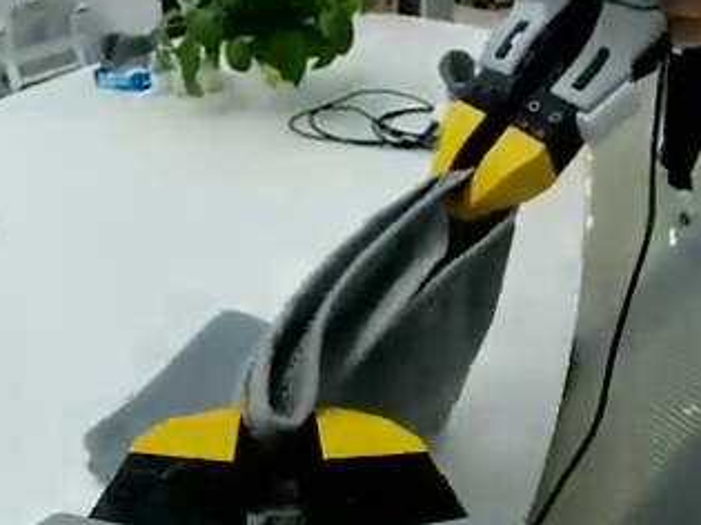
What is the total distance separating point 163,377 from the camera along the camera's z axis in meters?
0.331

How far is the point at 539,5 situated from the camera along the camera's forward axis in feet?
0.650

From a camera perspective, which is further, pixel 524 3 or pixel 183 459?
pixel 524 3

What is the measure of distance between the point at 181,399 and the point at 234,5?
0.602 m

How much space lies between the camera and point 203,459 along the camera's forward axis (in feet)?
0.273

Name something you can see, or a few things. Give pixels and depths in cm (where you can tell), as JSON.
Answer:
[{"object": "gray towel", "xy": [368, 303], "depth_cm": 14.7}, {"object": "plant", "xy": [263, 10], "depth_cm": 65.3}, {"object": "black cable", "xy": [368, 119]}]

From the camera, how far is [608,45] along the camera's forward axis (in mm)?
167

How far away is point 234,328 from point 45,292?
0.651 feet

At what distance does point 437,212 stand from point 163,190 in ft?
1.518

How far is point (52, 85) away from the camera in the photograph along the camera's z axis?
914mm

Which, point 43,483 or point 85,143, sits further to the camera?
point 85,143

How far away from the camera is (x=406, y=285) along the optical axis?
0.160 m

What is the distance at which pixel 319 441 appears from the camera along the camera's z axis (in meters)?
0.091

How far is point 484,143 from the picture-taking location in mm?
202

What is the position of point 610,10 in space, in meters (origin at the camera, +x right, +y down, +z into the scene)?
(0.124, -0.108, 0.170)

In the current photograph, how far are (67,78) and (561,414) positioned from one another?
1.206m

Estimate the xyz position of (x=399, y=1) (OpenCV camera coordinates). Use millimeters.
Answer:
(244, -1147, 1866)

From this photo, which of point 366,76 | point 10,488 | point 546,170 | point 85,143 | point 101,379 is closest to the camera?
point 546,170
